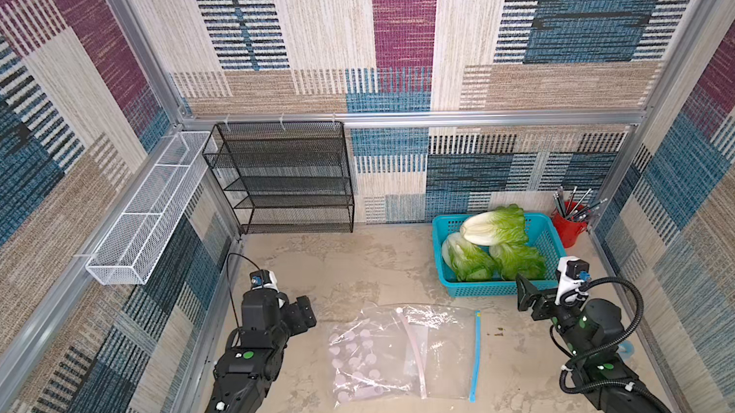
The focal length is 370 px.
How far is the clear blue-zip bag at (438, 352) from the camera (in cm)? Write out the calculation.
True span ~ 24.5 cm
Opposite edges: (437, 398), (440, 305)
Span in pixels = sqrt((440 - 437)**2 + (398 - 305)**2) = 93 px
Depth = focal length * true span / span in pixels = 370 * 24.5 / 93 = 97.5 cm
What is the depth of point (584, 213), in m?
1.040
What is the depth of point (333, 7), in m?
0.766
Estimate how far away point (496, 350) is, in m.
0.955
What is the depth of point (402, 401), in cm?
84.9
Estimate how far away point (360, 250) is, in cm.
117.5
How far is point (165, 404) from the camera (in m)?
0.886
